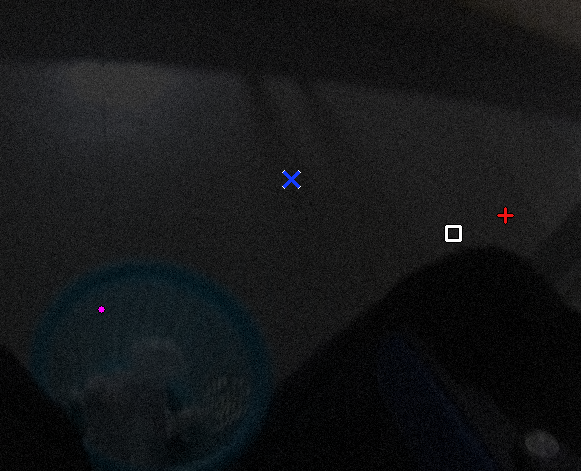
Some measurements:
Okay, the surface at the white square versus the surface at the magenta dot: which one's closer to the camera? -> the surface at the magenta dot
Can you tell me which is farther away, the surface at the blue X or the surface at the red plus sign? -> the surface at the red plus sign
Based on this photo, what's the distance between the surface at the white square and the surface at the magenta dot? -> 0.95 m
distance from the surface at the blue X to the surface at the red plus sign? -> 0.69 m
